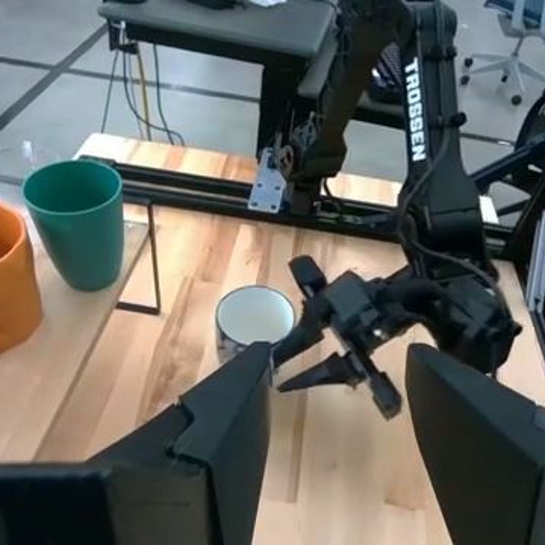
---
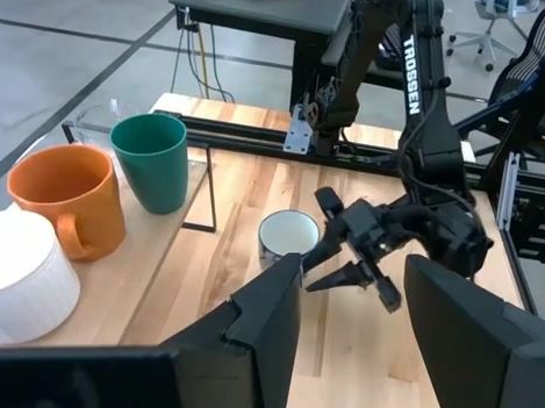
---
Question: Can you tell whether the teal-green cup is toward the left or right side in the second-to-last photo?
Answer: left

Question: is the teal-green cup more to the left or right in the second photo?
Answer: left

